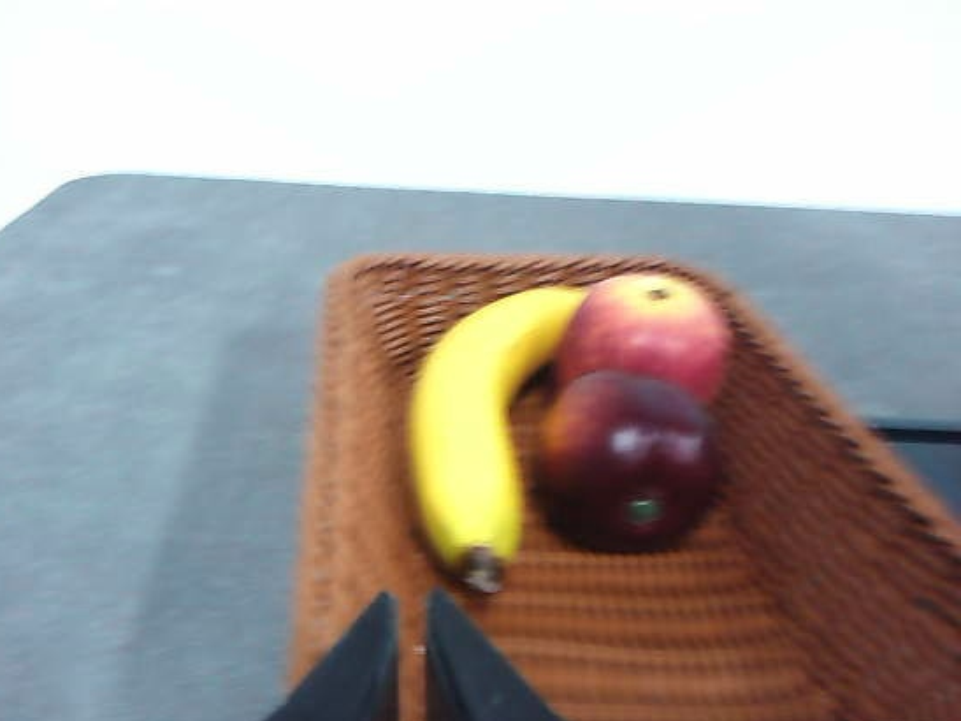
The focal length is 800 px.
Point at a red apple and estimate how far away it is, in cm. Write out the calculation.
Pixel: (642, 324)
Edge pixels: (569, 327), (728, 342)
Size in the image = √((728 − 569)² + (342 − 327)²) = 160 px
Actual size ≈ 6.5 cm
Depth = focal length × actual size / size in the image = 800 × 6.5 / 160 = 32.5 cm
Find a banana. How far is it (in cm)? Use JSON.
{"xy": [471, 377], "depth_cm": 32.3}
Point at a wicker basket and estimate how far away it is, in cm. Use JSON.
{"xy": [763, 667], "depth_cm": 25.8}
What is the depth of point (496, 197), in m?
0.69
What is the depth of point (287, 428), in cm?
37.3
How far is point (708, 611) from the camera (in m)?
0.28
